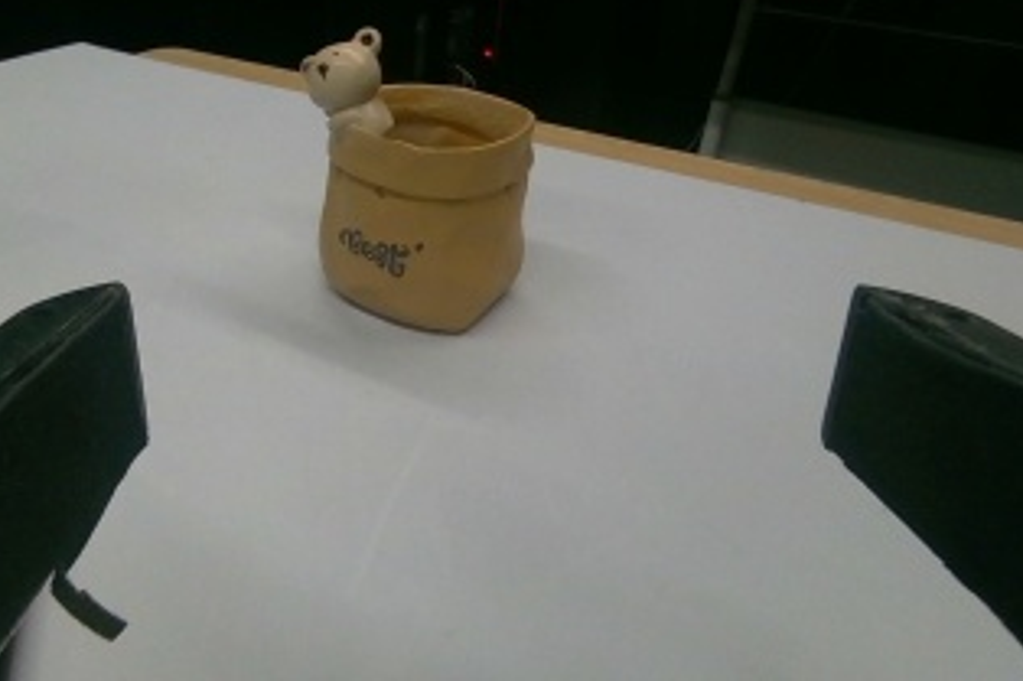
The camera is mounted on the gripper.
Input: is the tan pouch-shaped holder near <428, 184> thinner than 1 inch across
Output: Nope.
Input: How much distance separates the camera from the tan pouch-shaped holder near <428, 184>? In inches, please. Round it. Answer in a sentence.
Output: The tan pouch-shaped holder near <428, 184> lies at roughly 10 inches from the camera.
